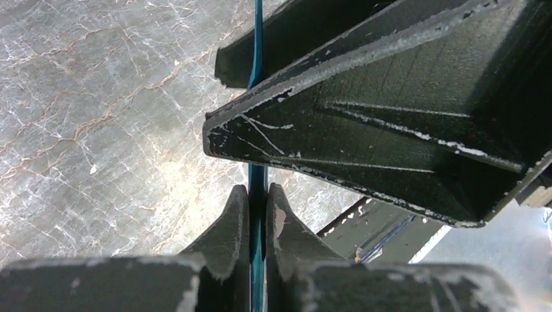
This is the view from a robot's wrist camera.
1. depth of pixel x=341, y=70
Round it. Say it as you would aloud.
Eight centimetres.
2. which one closer to camera, pixel x=30, y=2 or pixel x=232, y=83?
Pixel x=232, y=83.
3. So how far away from us is pixel x=117, y=159 in this picture? Round it. Say it as you would aloud.
Twenty-six centimetres.
4. How far back from the lens is pixel x=508, y=92? Round it. Say it as you would aloud.
Eight centimetres.
5. Please tell me the depth of pixel x=6, y=243 as seen from the camera. Round it. Say it as you would aloud.
Twenty-two centimetres.
